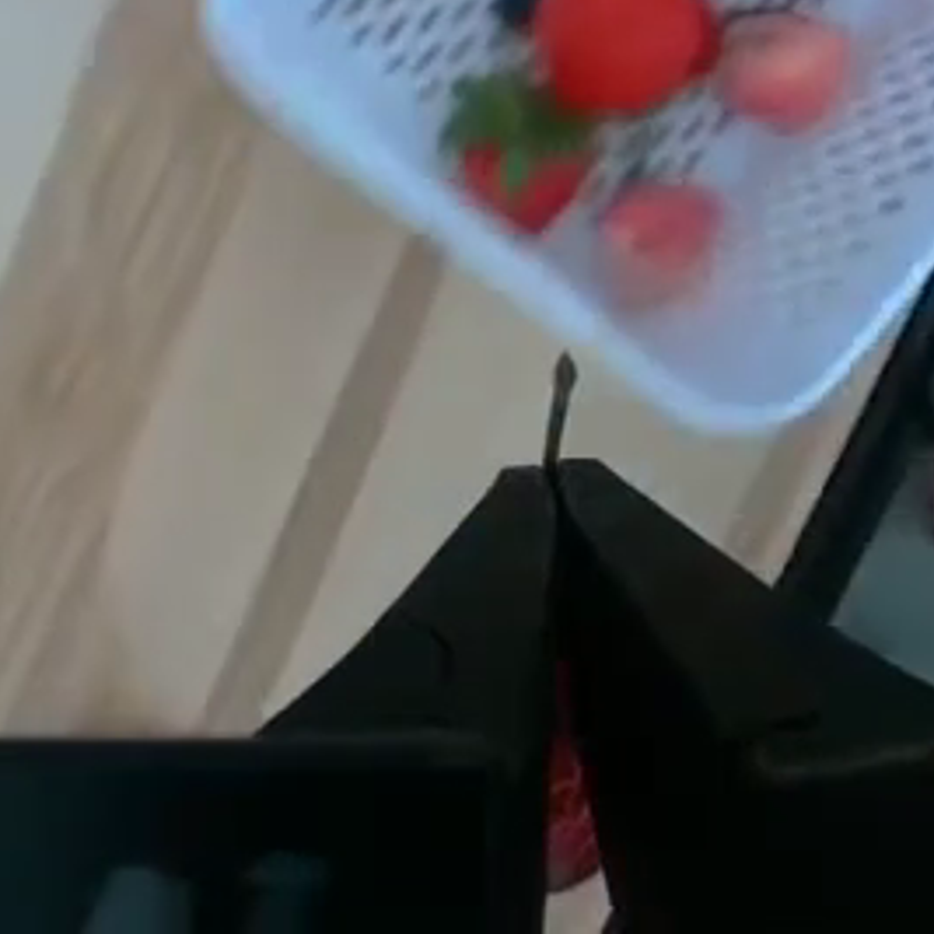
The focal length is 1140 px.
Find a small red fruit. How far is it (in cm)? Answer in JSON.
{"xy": [785, 61], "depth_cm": 27.6}
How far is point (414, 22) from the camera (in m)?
0.28
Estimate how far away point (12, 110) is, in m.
0.27
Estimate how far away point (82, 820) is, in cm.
3.5
